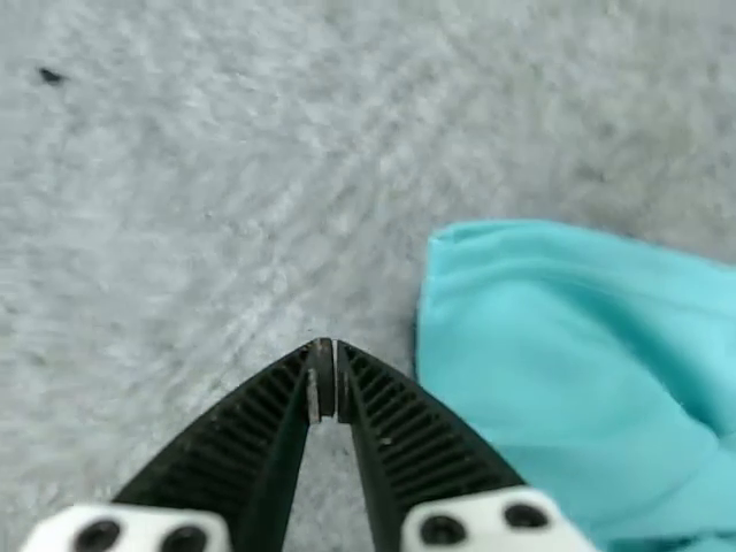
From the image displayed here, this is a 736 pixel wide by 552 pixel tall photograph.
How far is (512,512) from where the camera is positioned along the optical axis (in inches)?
3.05
